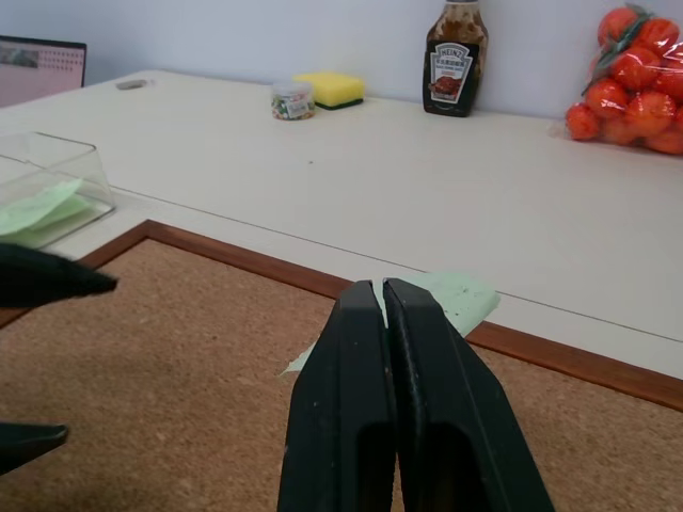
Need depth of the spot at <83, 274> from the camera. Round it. ~6 inches.
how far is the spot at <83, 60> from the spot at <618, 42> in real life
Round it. ~36 inches.
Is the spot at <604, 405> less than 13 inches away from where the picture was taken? Yep.
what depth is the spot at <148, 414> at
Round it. ~7 inches.
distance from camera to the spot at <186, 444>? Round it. ~7 inches.
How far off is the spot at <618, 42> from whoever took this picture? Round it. ~18 inches.
